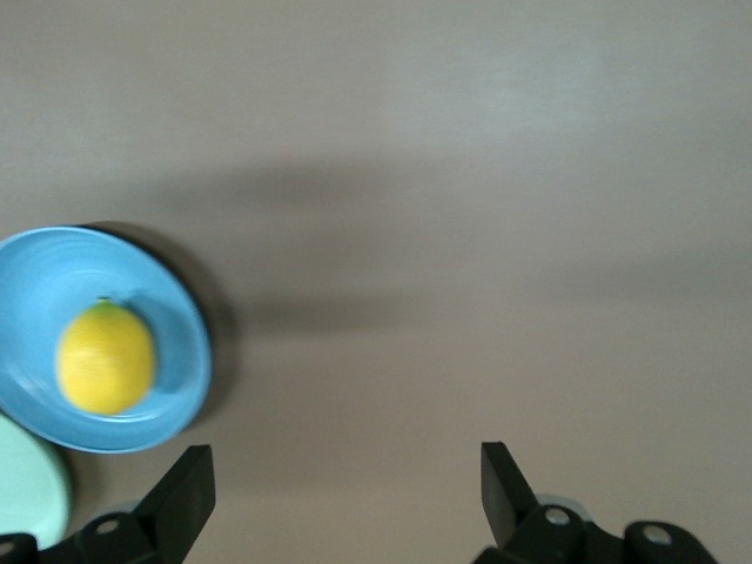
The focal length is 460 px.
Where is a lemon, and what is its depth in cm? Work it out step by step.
Pixel: (106, 357)
Opposite edges: (69, 325), (142, 398)
Apparent size = √((142 - 69)² + (398 - 325)²) = 103 px
Actual size ≈ 7.6 cm
Distance = focal length × actual size / apparent size = 460 × 7.6 / 103 = 33.9 cm
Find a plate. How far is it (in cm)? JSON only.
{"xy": [35, 266], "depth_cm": 35.7}
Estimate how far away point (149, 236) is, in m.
0.36
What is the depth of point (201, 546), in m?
0.45
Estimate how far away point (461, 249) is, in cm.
34.6
